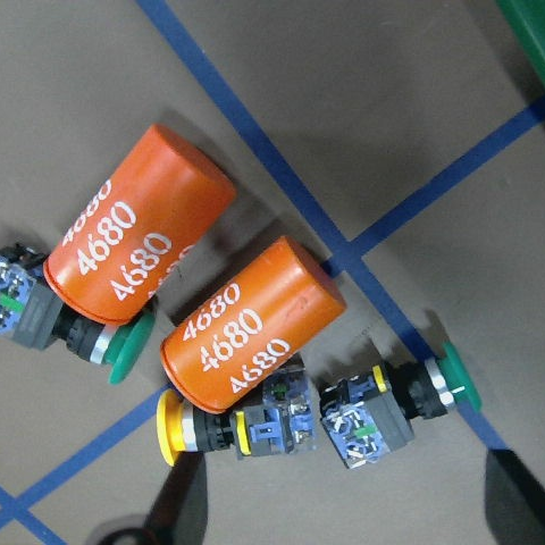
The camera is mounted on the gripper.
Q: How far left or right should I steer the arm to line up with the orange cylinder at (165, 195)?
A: 0.070 meters left
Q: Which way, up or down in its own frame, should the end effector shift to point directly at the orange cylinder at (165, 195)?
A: up
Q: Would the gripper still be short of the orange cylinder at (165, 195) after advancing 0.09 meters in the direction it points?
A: no
